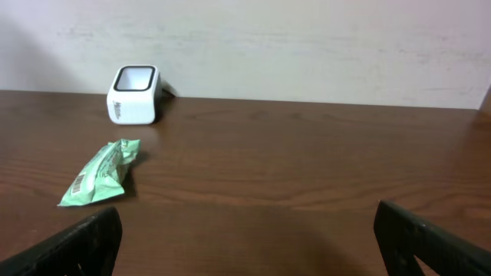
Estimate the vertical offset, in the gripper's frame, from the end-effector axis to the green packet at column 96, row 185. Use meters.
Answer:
It's 0.105 m down in the gripper's frame.
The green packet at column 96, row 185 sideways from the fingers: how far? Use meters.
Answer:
0.178 m left or so.
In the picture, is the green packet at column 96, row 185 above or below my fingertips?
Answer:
The green packet at column 96, row 185 appears above the fingertips in the picture.
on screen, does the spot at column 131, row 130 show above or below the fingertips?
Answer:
The spot at column 131, row 130 appears above the fingertips in the photo.
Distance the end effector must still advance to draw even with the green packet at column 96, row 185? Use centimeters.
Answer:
17.4 cm in the pointing direction.
